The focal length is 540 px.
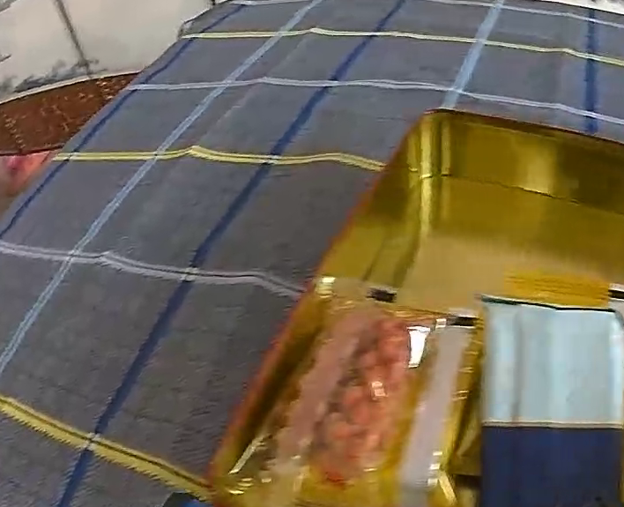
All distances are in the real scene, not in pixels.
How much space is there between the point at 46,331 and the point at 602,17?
0.59 metres

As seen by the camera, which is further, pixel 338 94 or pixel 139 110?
pixel 139 110

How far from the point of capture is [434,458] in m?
0.18

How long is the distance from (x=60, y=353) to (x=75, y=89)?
57.51 inches

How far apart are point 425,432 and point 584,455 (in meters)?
0.06

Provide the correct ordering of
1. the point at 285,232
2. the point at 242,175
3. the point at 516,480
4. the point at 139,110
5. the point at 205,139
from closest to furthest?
the point at 516,480 < the point at 285,232 < the point at 242,175 < the point at 205,139 < the point at 139,110

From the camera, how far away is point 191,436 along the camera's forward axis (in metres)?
0.23

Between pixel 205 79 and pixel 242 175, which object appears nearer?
pixel 242 175

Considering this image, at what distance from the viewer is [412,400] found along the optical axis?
0.643ft

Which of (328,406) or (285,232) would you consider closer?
(328,406)

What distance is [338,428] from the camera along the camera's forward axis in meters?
0.18

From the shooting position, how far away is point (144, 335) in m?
0.28

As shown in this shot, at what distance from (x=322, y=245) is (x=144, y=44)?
123.9 centimetres

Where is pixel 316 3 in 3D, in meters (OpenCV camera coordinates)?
(-0.003, -0.294, 0.591)

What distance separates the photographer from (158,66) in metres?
0.55

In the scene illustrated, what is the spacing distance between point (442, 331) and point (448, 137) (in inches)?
5.03

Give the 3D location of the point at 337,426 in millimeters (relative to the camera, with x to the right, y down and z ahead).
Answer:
(8, 60, 182)

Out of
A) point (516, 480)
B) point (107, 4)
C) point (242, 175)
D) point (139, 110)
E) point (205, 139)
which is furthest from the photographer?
point (107, 4)

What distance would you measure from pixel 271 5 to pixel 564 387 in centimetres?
58.6

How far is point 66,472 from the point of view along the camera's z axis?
0.23 m

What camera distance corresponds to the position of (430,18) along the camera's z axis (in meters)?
0.51

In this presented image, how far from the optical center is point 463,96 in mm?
391

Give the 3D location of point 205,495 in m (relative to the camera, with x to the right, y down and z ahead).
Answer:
(-0.048, 0.099, 0.210)
